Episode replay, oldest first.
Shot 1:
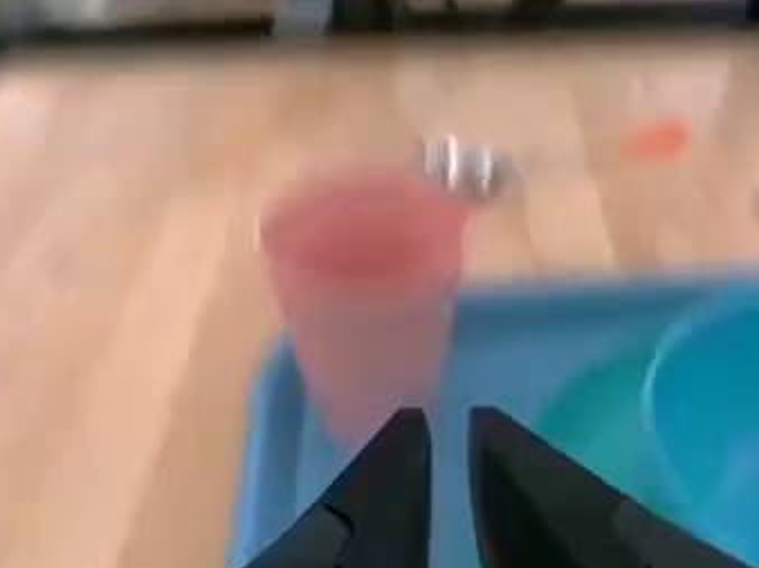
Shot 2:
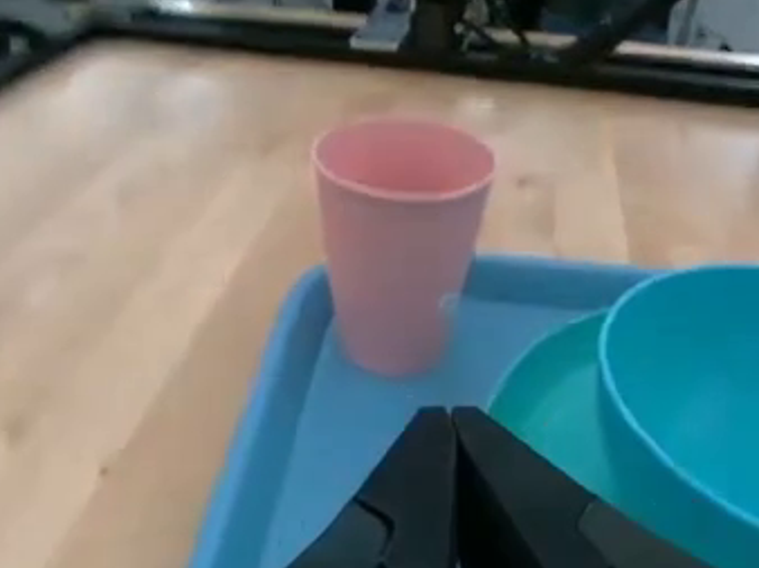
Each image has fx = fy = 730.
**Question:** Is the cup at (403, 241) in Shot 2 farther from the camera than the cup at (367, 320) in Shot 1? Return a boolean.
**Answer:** True

